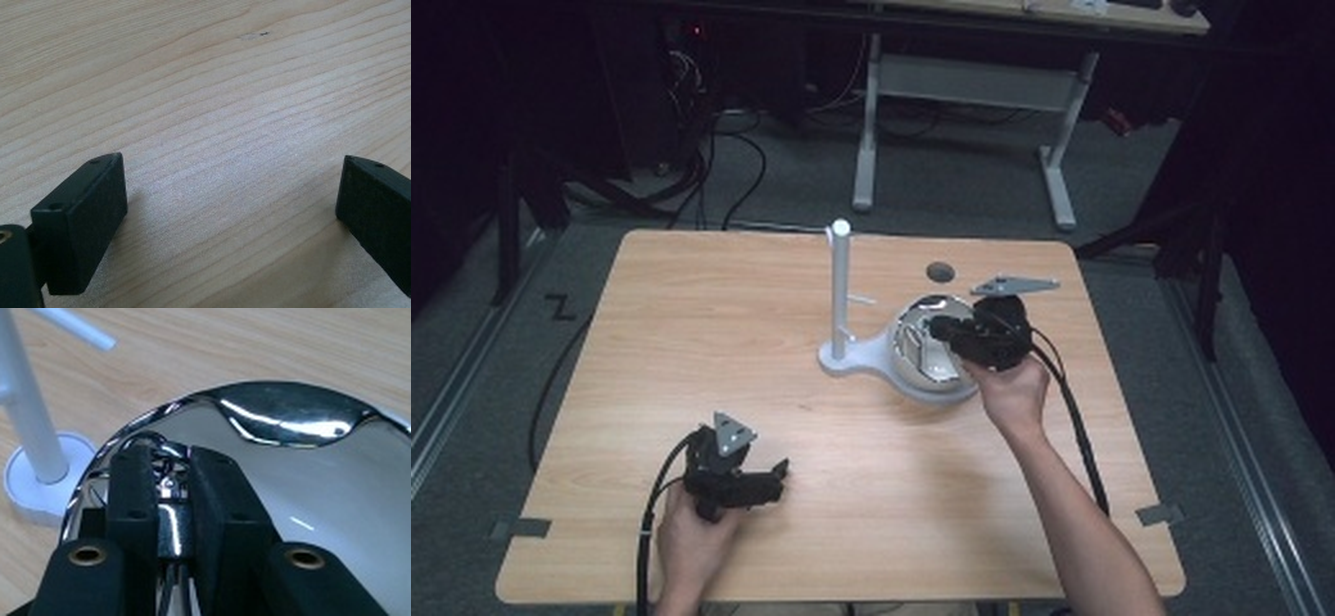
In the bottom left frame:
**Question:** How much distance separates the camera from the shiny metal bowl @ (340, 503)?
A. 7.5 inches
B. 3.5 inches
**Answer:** A

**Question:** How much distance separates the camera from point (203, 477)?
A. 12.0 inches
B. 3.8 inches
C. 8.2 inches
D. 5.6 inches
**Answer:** B

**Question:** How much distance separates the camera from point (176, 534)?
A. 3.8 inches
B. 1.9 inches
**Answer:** A

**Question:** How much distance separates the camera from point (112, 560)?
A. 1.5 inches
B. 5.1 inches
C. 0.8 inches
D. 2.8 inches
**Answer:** D

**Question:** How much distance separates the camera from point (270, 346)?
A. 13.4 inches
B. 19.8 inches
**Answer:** A

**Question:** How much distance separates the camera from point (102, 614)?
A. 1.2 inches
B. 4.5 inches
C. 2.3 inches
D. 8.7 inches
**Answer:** C

